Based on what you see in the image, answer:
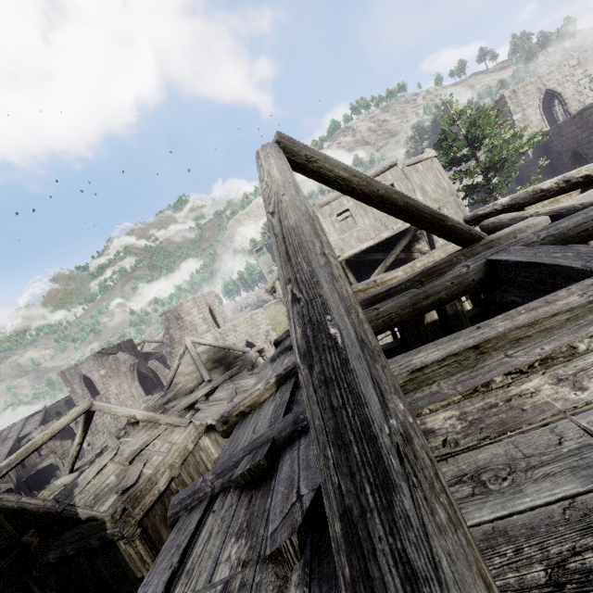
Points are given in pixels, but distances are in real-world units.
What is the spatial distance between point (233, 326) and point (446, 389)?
3113 centimetres

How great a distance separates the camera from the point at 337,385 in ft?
4.01

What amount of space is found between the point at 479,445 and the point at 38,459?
169 ft

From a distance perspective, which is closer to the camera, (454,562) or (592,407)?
(454,562)

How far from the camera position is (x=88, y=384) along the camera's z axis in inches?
1448

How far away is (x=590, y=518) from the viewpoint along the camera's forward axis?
3.76 feet

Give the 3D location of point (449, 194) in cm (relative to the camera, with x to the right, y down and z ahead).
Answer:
(825, -551, 1595)

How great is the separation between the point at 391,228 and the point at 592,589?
47.5 feet

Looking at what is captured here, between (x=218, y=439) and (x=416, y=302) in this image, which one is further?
(x=218, y=439)

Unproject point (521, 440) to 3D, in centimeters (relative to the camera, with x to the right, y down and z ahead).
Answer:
(121, 78, 160)

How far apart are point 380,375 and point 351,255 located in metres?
14.0

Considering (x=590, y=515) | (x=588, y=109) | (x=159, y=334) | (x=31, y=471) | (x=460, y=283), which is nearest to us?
(x=590, y=515)

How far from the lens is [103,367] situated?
110 ft

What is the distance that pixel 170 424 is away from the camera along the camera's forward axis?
46.0 ft

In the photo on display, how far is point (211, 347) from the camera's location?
23.5 m

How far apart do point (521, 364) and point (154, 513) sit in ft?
42.8

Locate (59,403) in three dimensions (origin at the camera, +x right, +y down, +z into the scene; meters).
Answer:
(-30.52, 13.79, 38.22)

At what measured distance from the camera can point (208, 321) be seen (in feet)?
107

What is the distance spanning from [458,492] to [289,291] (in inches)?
54.6

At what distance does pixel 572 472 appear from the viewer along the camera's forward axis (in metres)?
1.33

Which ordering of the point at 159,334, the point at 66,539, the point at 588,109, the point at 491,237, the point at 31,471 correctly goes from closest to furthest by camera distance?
the point at 491,237 → the point at 66,539 → the point at 588,109 → the point at 31,471 → the point at 159,334

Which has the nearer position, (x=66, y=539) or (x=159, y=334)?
(x=66, y=539)

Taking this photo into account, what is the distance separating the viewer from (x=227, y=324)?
117ft
